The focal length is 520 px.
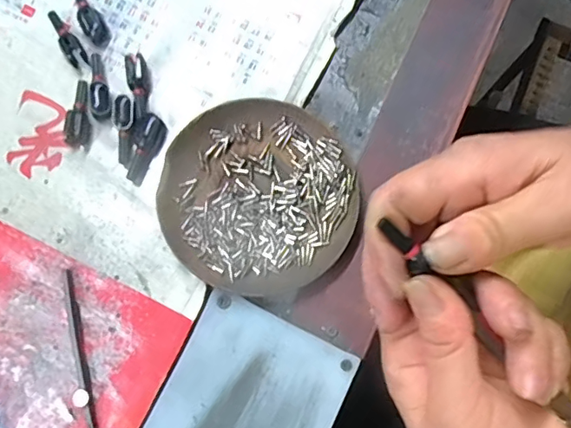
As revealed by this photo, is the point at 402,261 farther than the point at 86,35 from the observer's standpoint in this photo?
No

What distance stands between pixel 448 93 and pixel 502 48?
0.808 m

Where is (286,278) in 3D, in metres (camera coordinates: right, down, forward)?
(0.001, 0.038, 0.304)

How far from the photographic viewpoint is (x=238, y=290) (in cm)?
30.2

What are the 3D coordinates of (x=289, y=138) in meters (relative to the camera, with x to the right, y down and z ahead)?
(0.002, -0.046, 0.320)

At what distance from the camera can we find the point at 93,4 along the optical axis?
0.352 metres

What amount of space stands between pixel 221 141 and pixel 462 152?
0.155m

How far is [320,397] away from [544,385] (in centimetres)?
12.6

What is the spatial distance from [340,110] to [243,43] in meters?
0.078

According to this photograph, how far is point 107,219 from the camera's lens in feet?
1.054

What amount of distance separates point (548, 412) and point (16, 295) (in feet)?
0.957

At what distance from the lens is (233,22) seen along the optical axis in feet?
1.130

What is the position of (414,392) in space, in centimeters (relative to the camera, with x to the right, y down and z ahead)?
(5.6, 7.8, 22.9)

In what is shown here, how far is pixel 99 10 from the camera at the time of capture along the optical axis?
0.350 metres

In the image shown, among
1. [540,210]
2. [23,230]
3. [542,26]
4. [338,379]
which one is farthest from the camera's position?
[542,26]

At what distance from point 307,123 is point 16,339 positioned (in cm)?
21.7

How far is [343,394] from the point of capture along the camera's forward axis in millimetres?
292

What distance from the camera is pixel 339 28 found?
34.2cm

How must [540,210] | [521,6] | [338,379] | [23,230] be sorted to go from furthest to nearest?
[521,6]
[23,230]
[338,379]
[540,210]

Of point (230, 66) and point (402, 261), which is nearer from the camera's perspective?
point (402, 261)

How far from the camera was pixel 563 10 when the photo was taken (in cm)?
105.5

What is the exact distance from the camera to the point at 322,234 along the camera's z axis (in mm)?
309

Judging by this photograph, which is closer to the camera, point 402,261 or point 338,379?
point 402,261
